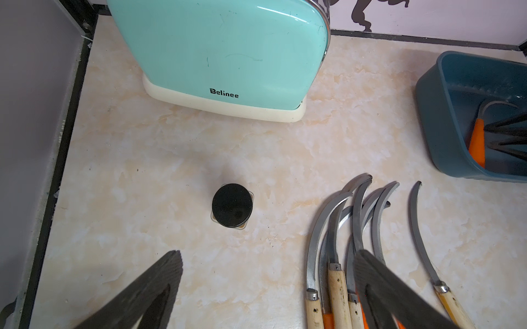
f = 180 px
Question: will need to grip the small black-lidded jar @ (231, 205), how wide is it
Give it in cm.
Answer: Around 4.2 centimeters across.

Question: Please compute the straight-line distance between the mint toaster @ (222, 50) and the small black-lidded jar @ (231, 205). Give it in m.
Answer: Somewhere around 0.160 meters.

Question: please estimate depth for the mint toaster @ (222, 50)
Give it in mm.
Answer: About 207 millimeters from the camera.

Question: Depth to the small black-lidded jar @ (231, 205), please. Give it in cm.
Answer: Its depth is about 19.0 centimeters.

